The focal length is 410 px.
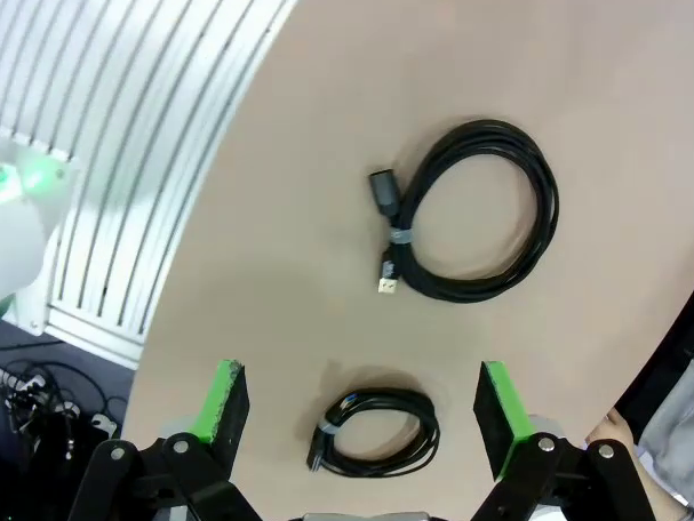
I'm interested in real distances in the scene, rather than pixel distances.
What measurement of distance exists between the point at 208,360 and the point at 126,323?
0.686 ft

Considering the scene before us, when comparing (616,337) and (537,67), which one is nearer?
(537,67)

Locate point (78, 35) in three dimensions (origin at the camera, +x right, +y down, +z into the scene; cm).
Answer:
(-28.8, -24.5, 32.8)

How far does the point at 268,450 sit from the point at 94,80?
436 millimetres

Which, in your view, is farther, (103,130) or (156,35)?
(103,130)

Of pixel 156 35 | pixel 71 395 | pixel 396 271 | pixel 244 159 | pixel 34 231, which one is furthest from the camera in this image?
pixel 71 395

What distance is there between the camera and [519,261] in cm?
34.0

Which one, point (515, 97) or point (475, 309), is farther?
point (475, 309)

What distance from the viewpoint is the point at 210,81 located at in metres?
0.381

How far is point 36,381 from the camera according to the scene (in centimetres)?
130.1

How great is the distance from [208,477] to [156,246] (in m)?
0.404

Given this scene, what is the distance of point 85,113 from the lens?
1.192ft

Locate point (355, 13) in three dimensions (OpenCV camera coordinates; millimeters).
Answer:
(6, -170, 248)

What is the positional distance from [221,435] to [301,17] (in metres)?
0.254

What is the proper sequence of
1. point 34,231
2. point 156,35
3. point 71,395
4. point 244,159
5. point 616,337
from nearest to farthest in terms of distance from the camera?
point 244,159
point 156,35
point 34,231
point 616,337
point 71,395

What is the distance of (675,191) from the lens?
1.153ft

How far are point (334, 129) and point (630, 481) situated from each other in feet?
0.868

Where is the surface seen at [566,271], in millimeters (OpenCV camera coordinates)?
(214, 9, 364)

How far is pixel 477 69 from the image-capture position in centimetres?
27.6

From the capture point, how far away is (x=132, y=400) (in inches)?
13.52

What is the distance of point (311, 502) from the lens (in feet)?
1.456

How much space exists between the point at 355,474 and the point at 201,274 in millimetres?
275

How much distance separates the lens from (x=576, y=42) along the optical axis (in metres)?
0.275
